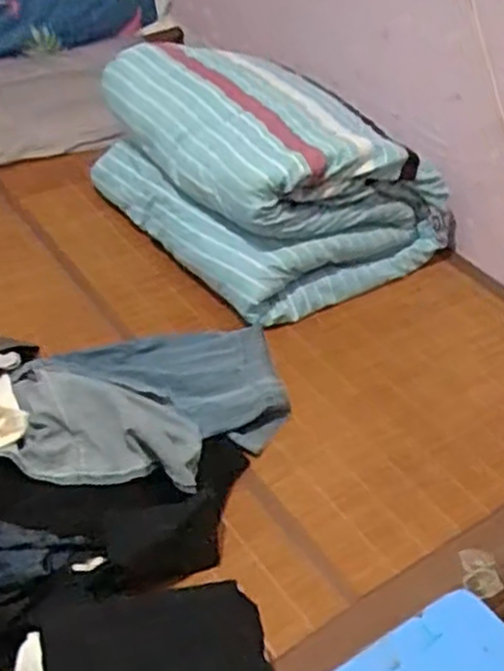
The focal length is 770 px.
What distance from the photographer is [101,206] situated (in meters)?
1.83

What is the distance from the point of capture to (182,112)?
1.64 metres

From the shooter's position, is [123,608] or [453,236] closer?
[123,608]

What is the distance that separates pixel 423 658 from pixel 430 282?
1134 mm

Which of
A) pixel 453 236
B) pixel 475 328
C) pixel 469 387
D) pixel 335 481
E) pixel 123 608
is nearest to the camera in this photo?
pixel 123 608

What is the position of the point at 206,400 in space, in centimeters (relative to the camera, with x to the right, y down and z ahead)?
(-7.8, 11.4, 133.5)

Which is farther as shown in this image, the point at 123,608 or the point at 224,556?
the point at 224,556

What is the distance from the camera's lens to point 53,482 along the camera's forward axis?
1086 millimetres

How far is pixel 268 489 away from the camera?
121.5 centimetres

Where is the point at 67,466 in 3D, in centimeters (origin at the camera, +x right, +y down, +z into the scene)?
(-26.0, 18.7, 109.7)

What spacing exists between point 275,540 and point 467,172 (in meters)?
0.96

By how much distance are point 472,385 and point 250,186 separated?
0.55 metres

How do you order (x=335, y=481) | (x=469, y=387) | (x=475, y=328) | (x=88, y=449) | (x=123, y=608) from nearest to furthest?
1. (x=123, y=608)
2. (x=88, y=449)
3. (x=335, y=481)
4. (x=469, y=387)
5. (x=475, y=328)

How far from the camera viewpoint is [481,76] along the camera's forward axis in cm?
156.4

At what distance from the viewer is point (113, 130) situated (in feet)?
6.79

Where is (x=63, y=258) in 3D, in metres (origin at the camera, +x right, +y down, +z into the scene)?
(-0.403, -0.165, 1.701)

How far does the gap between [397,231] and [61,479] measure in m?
0.89

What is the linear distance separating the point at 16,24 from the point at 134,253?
939mm

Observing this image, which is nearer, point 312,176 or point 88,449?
point 88,449

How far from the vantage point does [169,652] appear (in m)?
0.91

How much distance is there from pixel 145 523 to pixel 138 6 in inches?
71.06

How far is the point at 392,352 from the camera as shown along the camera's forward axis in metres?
1.48

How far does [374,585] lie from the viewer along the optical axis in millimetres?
1084
